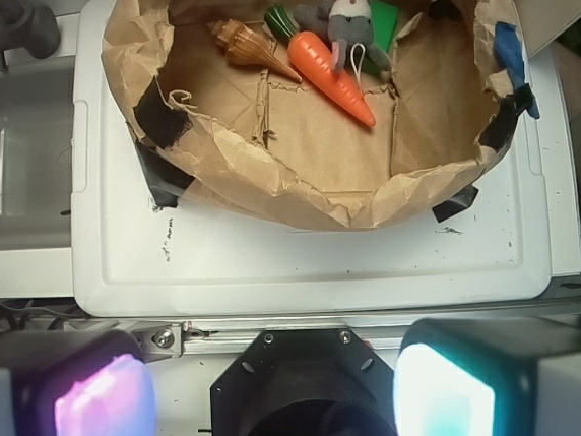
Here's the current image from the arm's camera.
Work out how far the spot at (203,422) is from the camera's viewpoint. Answer in a sentence.
Along the camera's viewing axis, the spot at (203,422) is 28.6cm out.
closer to camera: the spot at (545,92) or the shell? Answer in a sentence. Answer "not visible" if you can't see it.
Measured from the camera, the closer of the spot at (545,92) and the shell is the shell.
depth of the spot at (421,122)
Answer in a sentence.
The spot at (421,122) has a depth from the camera of 28.6cm.
